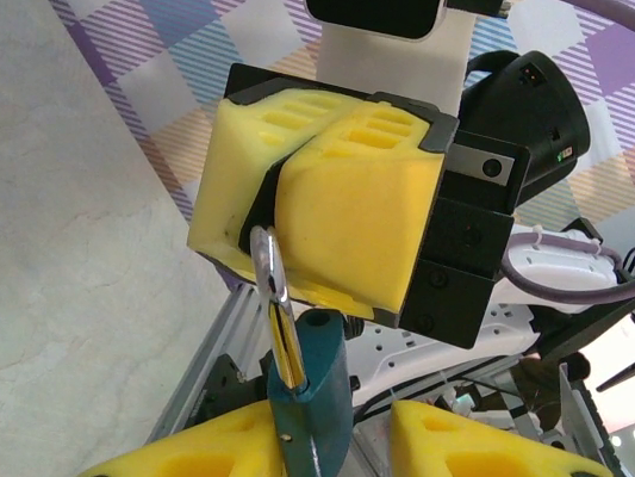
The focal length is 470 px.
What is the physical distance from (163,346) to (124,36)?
462 mm

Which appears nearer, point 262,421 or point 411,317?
point 262,421

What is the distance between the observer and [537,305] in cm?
43.7

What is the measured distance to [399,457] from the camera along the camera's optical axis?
8.2 centimetres

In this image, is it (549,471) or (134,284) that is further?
(134,284)

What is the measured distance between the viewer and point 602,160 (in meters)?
0.69

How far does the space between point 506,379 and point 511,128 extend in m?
0.67

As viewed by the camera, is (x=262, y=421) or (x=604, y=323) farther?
(x=604, y=323)

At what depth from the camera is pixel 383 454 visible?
1008mm

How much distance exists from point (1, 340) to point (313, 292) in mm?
295

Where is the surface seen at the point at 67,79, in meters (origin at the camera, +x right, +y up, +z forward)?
(-0.278, 0.177, 0.532)

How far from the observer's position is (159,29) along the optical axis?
66.8cm

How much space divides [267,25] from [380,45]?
22.51 inches

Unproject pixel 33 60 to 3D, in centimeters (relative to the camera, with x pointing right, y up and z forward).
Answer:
(-28.9, 18.2, 48.9)

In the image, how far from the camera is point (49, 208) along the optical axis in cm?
40.3

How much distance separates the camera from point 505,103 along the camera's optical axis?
0.677 feet

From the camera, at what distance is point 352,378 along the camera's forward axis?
0.40 m

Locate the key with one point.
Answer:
(315, 397)
